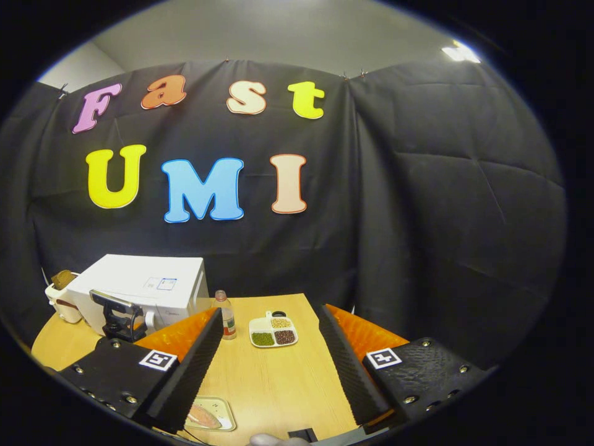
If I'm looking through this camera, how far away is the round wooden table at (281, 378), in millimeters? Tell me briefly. The round wooden table at (281, 378) appears at a camera distance of 376 millimeters.
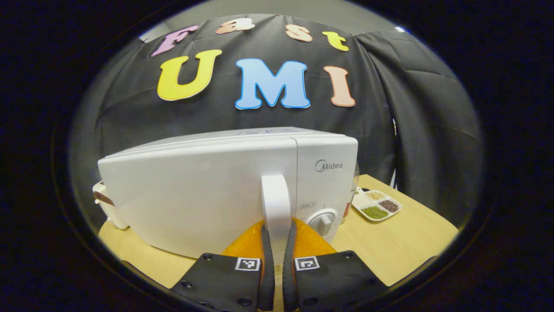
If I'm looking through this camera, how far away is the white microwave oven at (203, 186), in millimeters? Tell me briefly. The white microwave oven at (203, 186) appears at a camera distance of 125 millimeters.
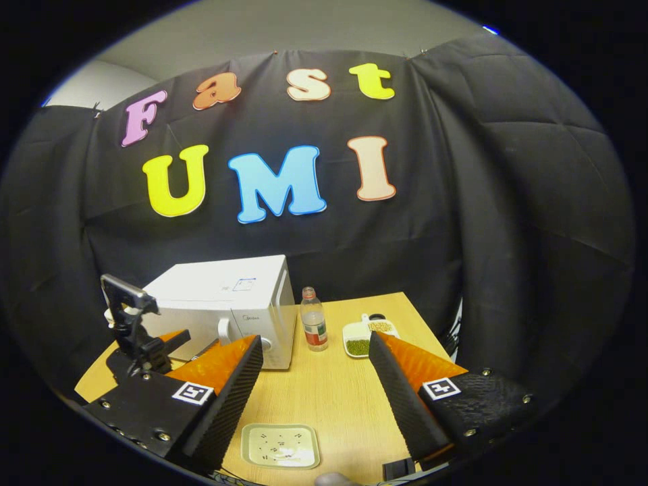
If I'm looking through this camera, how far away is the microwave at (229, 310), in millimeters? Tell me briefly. The microwave at (229, 310) appears at a camera distance of 372 millimeters.
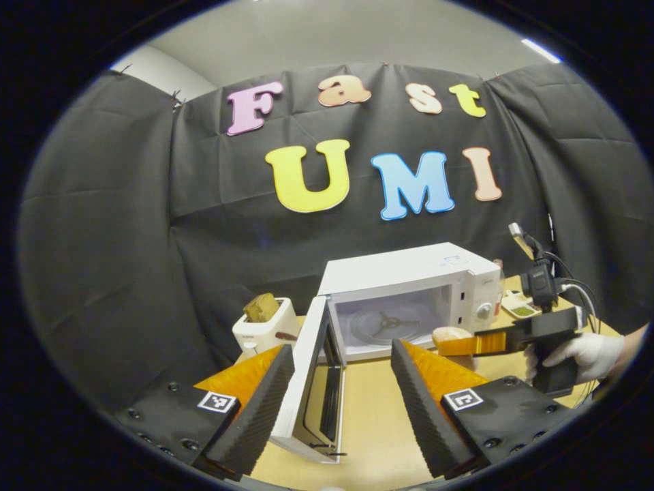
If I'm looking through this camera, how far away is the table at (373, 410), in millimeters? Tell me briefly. The table at (373, 410) appears at a camera distance of 333 millimeters.
